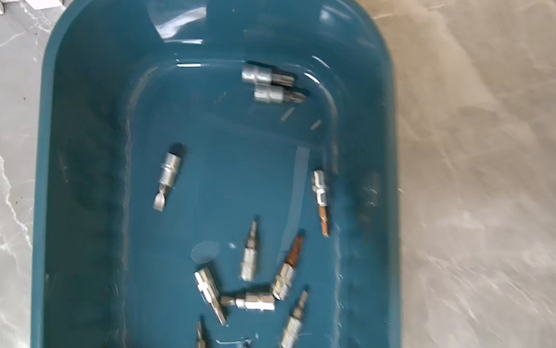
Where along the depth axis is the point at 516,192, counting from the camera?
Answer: 0.243 meters.
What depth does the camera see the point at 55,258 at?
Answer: 0.163 meters.
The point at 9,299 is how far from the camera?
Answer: 0.209 meters.
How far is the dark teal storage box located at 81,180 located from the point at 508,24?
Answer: 0.298 meters.
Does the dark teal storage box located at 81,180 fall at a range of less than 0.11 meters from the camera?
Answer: No.
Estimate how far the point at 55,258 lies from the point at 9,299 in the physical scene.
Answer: 0.083 meters.
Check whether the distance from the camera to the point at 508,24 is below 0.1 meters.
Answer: No.
